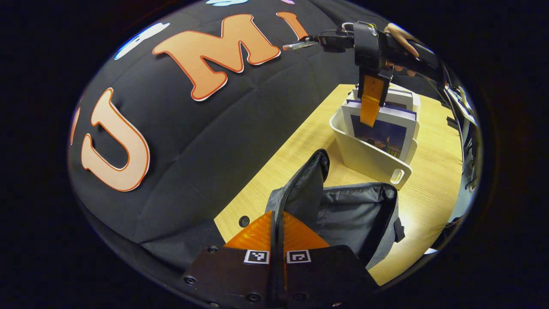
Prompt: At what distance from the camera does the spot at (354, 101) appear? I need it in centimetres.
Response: 23.8 centimetres

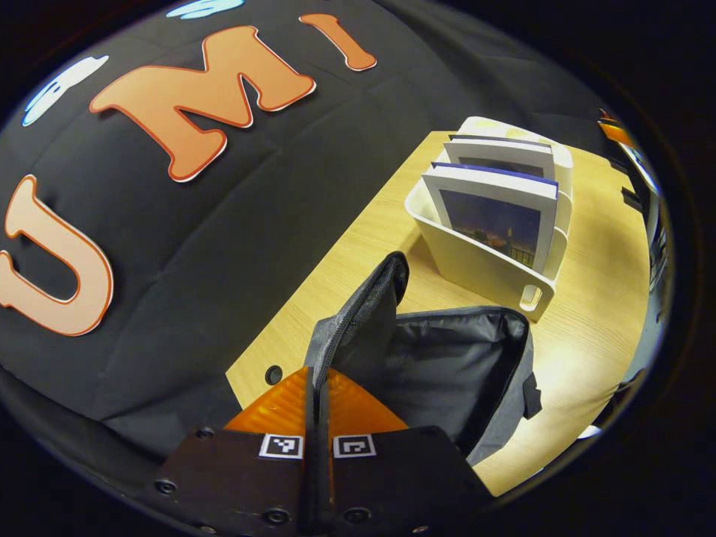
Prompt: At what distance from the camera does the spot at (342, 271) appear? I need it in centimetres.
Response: 58.1 centimetres

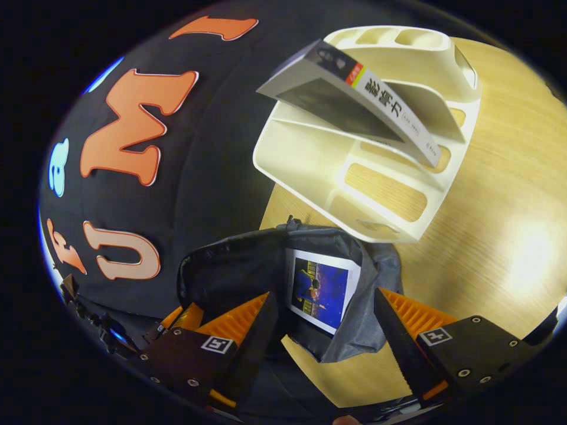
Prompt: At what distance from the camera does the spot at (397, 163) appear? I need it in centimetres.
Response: 23.6 centimetres

